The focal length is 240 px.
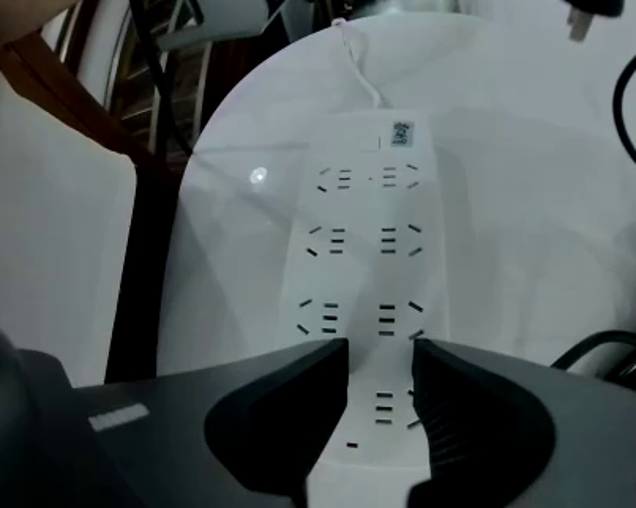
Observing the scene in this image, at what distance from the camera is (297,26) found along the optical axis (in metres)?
1.099

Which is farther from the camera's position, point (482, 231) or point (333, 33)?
point (333, 33)

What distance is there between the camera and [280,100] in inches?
9.44

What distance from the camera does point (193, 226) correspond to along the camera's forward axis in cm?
22.5

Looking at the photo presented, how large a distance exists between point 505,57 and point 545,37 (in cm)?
12.2

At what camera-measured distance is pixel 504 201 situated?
143 mm

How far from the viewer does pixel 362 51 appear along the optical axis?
0.755 ft

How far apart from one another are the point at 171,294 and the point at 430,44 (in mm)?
397

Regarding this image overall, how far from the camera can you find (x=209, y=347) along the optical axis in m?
0.193

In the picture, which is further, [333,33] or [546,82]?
[333,33]

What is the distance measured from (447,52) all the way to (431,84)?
2.82 inches

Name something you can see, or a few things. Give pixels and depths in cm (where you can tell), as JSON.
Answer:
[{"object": "power strip", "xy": [365, 239]}, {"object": "desk", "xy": [535, 191], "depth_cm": 13.5}]

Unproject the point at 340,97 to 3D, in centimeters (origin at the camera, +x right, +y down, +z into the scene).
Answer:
(1.7, -16.2, 21.6)

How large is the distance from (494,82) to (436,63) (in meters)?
0.071

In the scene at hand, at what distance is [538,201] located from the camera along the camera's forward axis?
0.437ft

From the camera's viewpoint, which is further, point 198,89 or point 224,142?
point 198,89

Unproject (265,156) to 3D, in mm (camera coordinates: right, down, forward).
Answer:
(-52, -91, 220)

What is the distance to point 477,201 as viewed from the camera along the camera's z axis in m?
0.151
